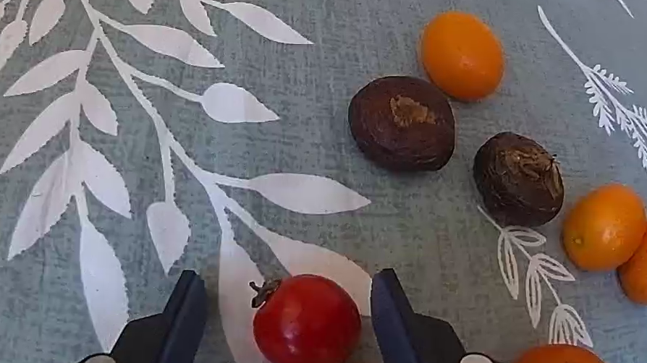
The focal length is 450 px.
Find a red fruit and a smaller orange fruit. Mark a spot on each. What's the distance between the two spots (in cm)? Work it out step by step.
Red fruit: at (306, 324), depth ≈ 10.6 cm
Smaller orange fruit: at (463, 60), depth ≈ 17.9 cm
Offset across the image ≈ 11.1 cm
Depth offset = 17.9 − 10.6 = 7.3 cm
Distance = √(offset across the image² + depth offset²) = √(11.1² + 7.3²) = 13.3 cm
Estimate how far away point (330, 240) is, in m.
0.145
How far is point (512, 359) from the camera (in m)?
0.134
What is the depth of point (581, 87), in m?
0.234
